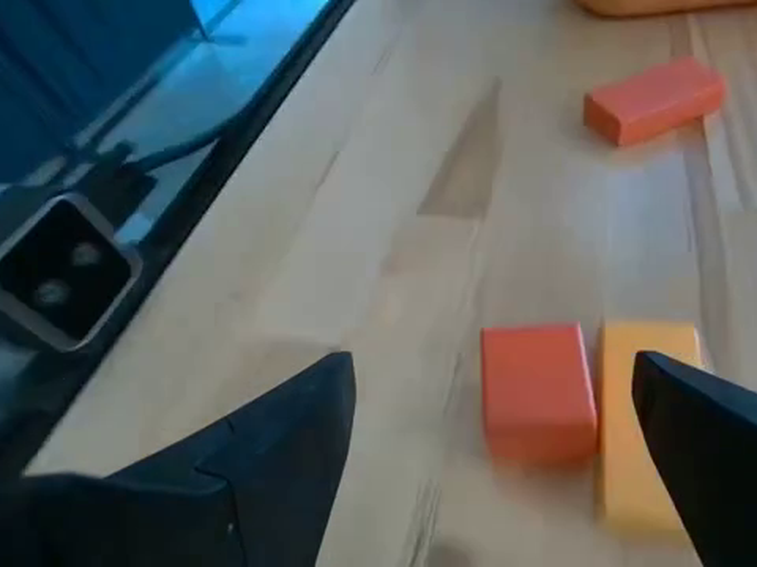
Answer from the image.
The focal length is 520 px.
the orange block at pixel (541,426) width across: 2.8 centimeters
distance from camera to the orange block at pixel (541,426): 13.2 centimeters
